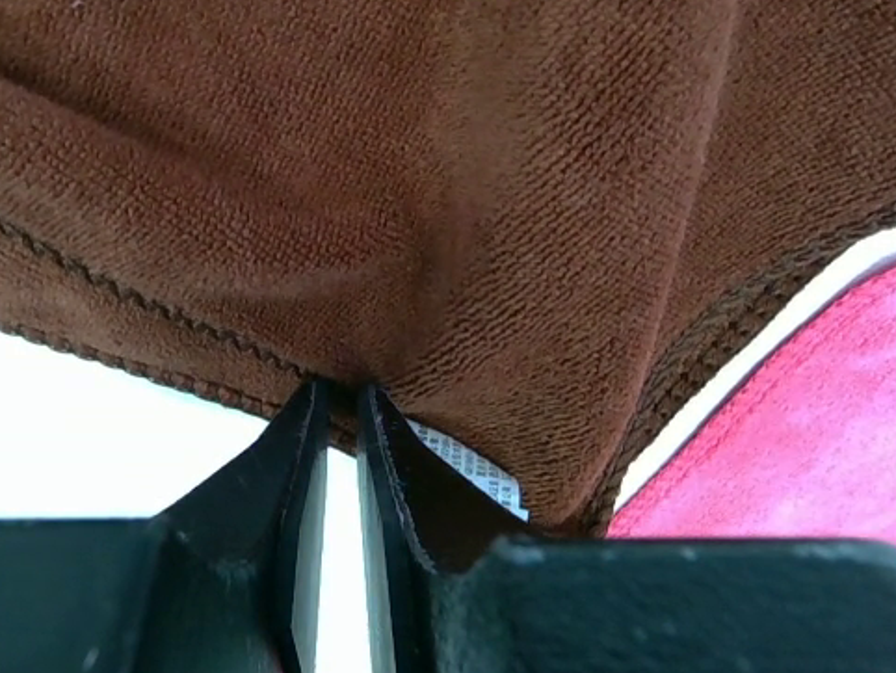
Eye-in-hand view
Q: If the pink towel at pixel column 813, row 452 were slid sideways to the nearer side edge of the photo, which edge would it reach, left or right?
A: Right.
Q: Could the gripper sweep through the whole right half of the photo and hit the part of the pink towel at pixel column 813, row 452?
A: Yes.
